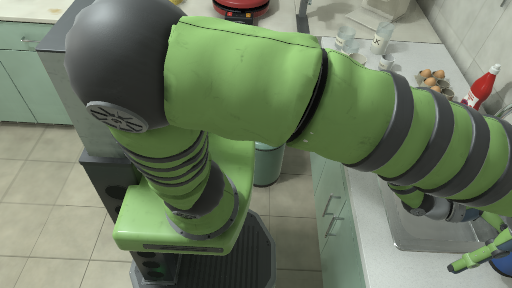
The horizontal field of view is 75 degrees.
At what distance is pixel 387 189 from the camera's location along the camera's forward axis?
1.049m

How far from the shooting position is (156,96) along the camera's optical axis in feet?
0.744

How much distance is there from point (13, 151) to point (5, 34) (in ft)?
2.514

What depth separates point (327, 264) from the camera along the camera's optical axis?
144.7cm

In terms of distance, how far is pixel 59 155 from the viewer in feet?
6.887

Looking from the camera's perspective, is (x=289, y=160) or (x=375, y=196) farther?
(x=289, y=160)

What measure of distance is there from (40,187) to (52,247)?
1.364 feet

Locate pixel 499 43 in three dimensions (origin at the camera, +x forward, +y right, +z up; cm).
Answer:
(128.4, 93.3, 38.5)

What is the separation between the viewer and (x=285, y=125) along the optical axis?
0.220m

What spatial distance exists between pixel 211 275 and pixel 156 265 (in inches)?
10.39

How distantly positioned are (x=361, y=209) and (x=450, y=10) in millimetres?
1219

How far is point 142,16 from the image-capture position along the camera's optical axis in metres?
0.217

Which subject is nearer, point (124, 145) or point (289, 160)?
point (124, 145)

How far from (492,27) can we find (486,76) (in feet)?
0.973

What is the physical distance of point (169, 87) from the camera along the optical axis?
0.222 metres

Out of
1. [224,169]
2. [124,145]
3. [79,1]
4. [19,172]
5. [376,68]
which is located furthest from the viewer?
[19,172]

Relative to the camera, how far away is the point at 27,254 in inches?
66.08

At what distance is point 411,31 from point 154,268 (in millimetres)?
1637

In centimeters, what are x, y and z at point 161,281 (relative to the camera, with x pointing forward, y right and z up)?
(135.6, -38.2, -55.6)

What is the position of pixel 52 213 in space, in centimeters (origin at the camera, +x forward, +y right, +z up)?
(183.4, -111.3, -38.0)

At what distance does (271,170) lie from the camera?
1.908 m

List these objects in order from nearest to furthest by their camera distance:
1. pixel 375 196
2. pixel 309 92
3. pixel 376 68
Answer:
pixel 309 92 < pixel 375 196 < pixel 376 68

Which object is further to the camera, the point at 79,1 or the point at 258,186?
the point at 258,186
